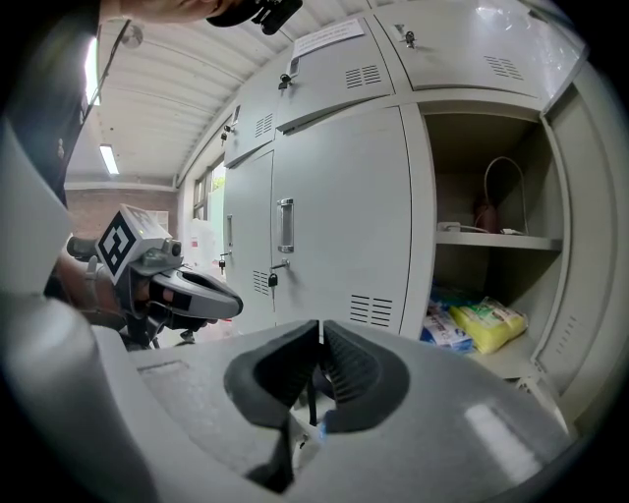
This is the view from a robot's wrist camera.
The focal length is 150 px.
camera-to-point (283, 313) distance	0.32 m
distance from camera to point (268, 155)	0.34 m
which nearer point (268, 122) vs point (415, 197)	Point (415, 197)
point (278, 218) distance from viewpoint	0.30 m
